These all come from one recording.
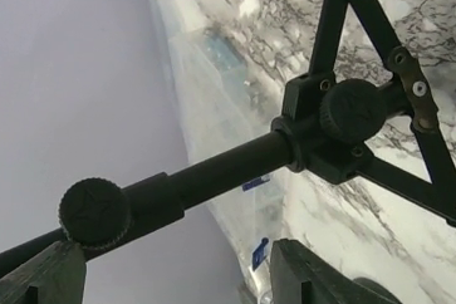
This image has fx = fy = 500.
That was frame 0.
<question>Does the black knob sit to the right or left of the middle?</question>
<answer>left</answer>
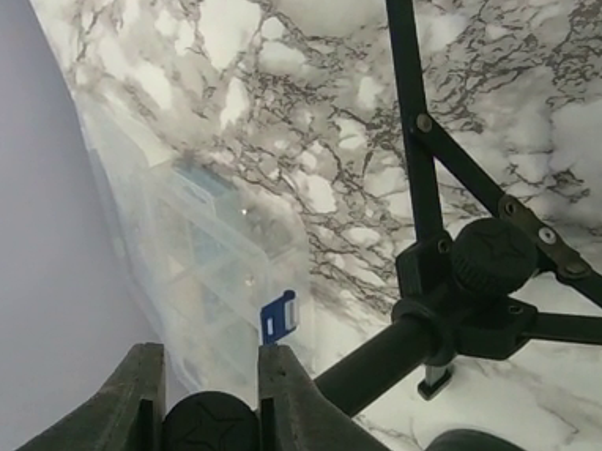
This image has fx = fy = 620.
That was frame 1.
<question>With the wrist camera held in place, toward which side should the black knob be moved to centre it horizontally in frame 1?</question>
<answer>left</answer>
